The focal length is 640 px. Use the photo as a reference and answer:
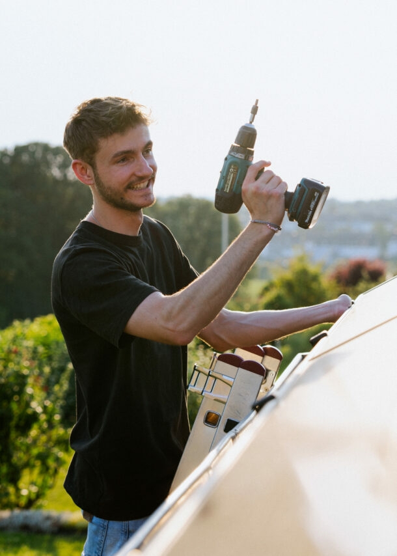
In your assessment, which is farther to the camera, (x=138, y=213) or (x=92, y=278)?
(x=138, y=213)

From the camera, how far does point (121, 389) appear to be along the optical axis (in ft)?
6.90

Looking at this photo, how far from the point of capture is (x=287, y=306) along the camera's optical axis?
11.7m

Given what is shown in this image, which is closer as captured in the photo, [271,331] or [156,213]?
[271,331]

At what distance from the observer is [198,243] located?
41500 millimetres

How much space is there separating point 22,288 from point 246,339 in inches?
1515

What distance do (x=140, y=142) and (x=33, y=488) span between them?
16.4ft

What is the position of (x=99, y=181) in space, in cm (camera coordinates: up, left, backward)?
(33, 35, -223)

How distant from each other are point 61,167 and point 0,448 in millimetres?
38594

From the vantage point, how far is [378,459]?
1.08m

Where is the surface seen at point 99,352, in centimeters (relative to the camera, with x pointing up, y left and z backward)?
(-24, 32, -210)

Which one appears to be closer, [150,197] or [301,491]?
[301,491]

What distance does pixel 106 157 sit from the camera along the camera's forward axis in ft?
7.23

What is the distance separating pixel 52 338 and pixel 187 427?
7.78m

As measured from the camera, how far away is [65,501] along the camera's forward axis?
7.74 m

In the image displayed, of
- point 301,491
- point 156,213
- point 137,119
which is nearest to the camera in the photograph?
point 301,491

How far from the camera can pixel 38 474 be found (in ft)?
20.9

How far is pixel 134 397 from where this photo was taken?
6.95 feet

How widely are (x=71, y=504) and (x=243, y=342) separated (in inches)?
225

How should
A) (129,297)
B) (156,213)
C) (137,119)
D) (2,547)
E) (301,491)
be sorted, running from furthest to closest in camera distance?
(156,213) → (2,547) → (137,119) → (129,297) → (301,491)

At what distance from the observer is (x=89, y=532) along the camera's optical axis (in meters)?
2.21

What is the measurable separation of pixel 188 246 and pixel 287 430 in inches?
1617

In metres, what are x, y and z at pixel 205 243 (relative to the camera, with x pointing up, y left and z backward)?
(2.23, -0.49, -41.75)
